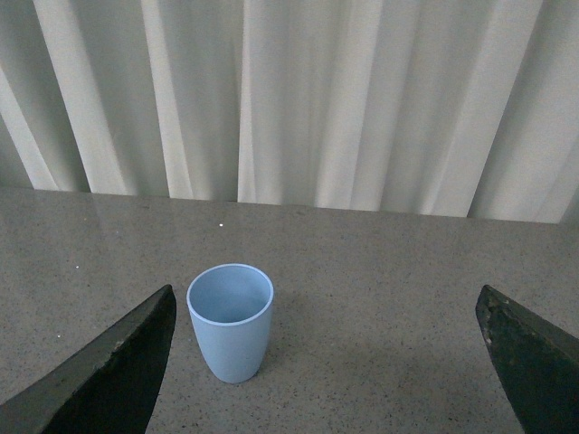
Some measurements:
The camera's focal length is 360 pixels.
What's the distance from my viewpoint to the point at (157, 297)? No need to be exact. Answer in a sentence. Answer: In camera coordinates, the point at (157, 297) has a depth of 90mm.
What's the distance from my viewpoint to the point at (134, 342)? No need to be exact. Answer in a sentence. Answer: In camera coordinates, the point at (134, 342) has a depth of 76mm.
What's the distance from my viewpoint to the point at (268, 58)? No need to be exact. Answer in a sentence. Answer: In camera coordinates, the point at (268, 58) has a depth of 532mm.
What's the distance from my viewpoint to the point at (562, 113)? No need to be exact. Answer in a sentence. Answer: In camera coordinates, the point at (562, 113) has a depth of 537mm.
